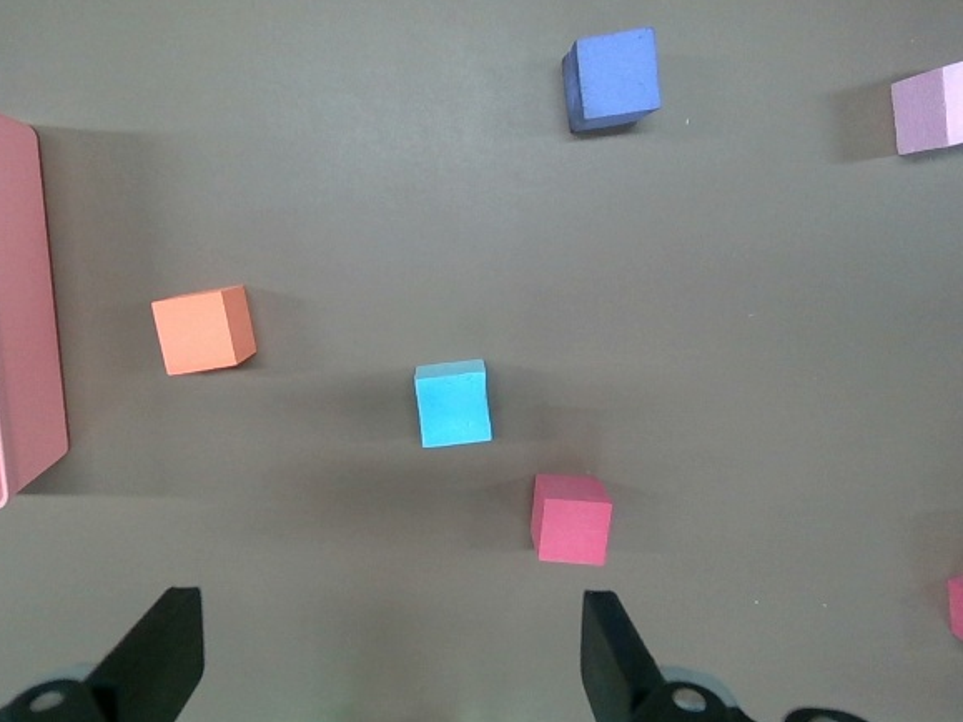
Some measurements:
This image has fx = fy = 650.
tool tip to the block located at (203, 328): 0.413 meters
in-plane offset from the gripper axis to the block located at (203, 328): left: 0.180 meters, up: 0.057 meters
